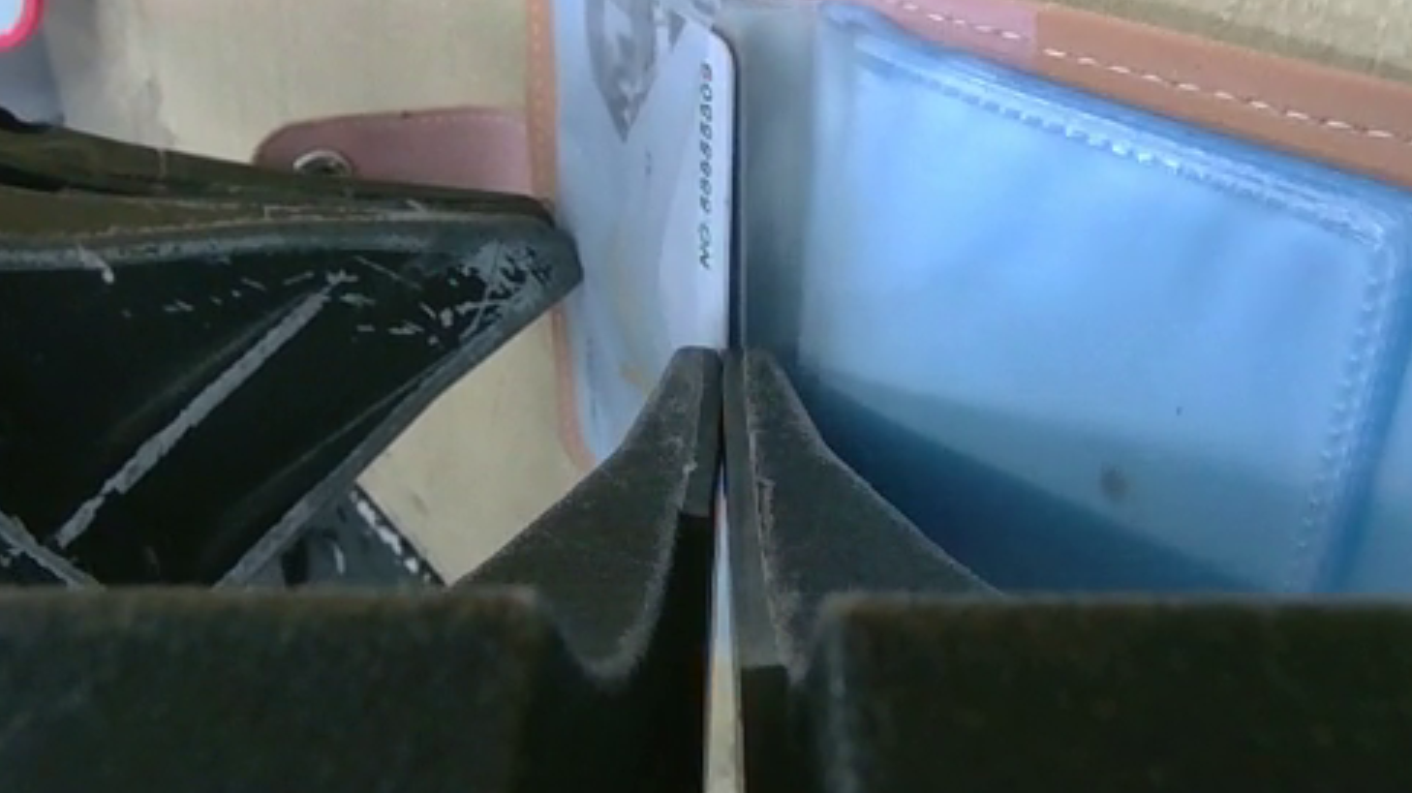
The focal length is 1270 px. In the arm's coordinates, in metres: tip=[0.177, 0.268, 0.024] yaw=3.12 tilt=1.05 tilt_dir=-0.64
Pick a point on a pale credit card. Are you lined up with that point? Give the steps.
Pale credit card: pixel (646, 68)
Where the gripper would land if lowered vertically: (826, 337)
Gap right in the picture ≈ -0.020 m
Gap up in the picture ≈ 0.033 m
Picture right, in the arm's axes = (cos(yaw), sin(yaw)) = (cos(3.12), sin(3.12)) = (-1.000, 0.022)
Picture up, in the arm's axes = (-sin(yaw), cos(yaw)) = (-0.022, -1.000)
Move = gap right × picture right + gap up × picture up = -0.020 × (-1.000, 0.022) + 0.033 × (-0.022, -1.000) = (0.019, -0.033) m
Target = tip + move = (0.177, 0.268) + (0.019, -0.033) = (0.196, 0.235) m
Length of the move = √(0.019² + (-0.033)²) = 0.038 m
Lined up (within 0.02 m)? 0.038 ≥ 0.02, so no
